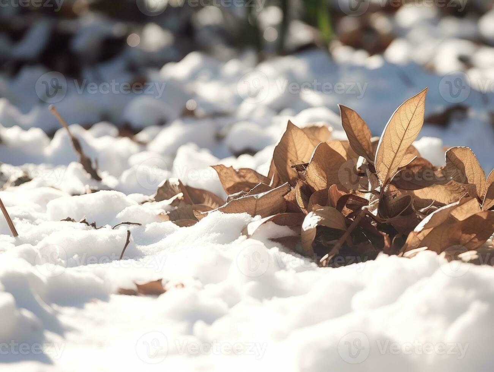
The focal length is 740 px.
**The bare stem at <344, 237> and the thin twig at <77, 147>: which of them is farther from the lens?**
Between the bare stem at <344, 237> and the thin twig at <77, 147>, the object deeper in the scene is the thin twig.

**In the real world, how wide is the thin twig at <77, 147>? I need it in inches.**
The thin twig at <77, 147> is roughly 0.3 in across.

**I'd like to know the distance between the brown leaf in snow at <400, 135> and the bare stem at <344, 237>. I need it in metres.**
A string stretched from the brown leaf in snow at <400, 135> to the bare stem at <344, 237> would measure 0.082 m.

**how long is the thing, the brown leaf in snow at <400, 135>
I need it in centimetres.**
The length of the brown leaf in snow at <400, 135> is about 7.1 cm.

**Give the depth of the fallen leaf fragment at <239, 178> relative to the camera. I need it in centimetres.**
Relative to the camera, the fallen leaf fragment at <239, 178> sits at a depth of 61.1 cm.

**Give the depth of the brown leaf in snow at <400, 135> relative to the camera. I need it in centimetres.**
The distance from the camera to the brown leaf in snow at <400, 135> is 52.4 cm.

